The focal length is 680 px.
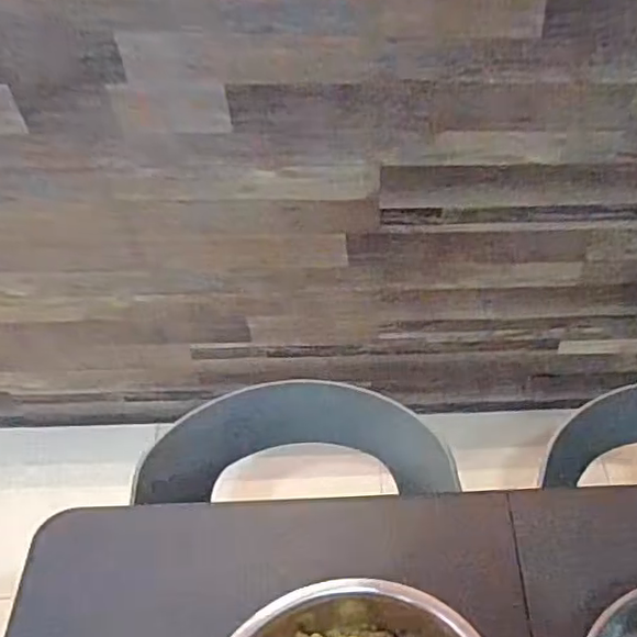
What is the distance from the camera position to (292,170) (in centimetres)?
138.2

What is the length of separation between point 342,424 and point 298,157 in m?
0.583

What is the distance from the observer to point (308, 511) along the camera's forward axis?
3.335ft

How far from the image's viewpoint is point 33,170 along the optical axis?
1.415 metres

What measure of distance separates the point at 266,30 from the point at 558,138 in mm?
537

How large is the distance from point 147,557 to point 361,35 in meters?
0.902

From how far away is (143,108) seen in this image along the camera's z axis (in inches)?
52.40

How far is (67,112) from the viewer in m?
1.326

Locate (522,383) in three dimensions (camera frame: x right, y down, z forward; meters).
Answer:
(0.538, 0.174, 1.735)

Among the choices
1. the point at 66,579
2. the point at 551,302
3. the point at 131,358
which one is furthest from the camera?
the point at 131,358

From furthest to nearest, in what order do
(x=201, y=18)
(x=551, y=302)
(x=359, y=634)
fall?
(x=551, y=302)
(x=201, y=18)
(x=359, y=634)

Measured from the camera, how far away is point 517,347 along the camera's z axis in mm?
1686

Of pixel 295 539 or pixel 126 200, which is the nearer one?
pixel 295 539

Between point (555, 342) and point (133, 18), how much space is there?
110.3 cm

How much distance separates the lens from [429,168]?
136.7 centimetres

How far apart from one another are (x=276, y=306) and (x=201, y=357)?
0.256 meters

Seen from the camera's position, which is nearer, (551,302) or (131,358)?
(551,302)

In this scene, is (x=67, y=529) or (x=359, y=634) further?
(x=67, y=529)

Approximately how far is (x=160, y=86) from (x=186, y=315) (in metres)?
0.538

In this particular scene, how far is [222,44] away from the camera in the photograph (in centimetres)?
125.1

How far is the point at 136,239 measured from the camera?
4.989 ft

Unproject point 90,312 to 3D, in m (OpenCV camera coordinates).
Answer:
(-0.507, 0.002, 1.659)

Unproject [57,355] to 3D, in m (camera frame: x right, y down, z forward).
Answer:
(-0.617, 0.105, 1.751)
